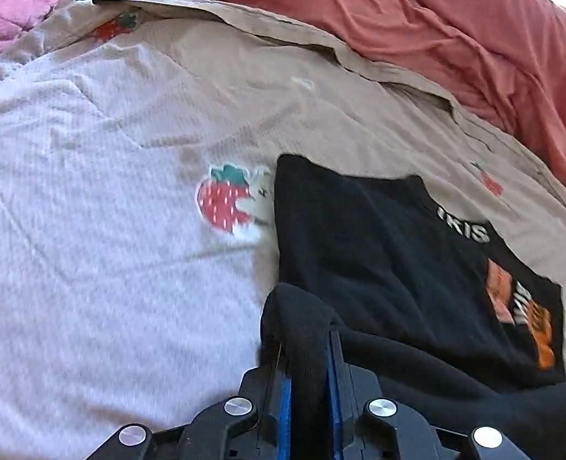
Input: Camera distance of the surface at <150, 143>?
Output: 10.5 in.
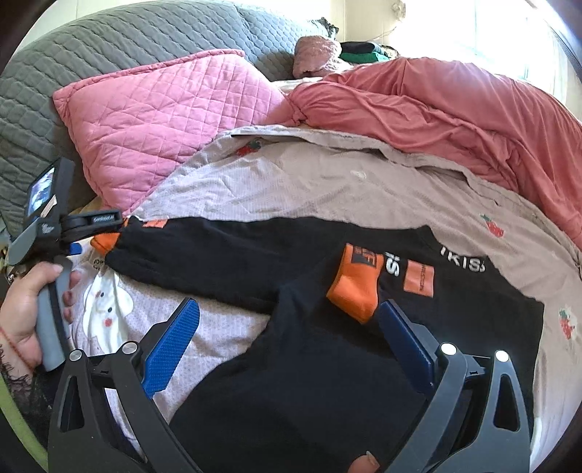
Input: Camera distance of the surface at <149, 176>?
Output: 15.6 in.
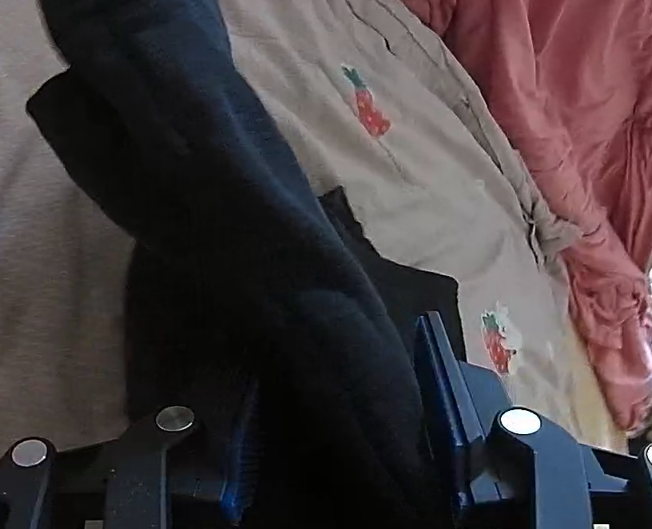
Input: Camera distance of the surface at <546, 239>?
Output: 31.1 in.
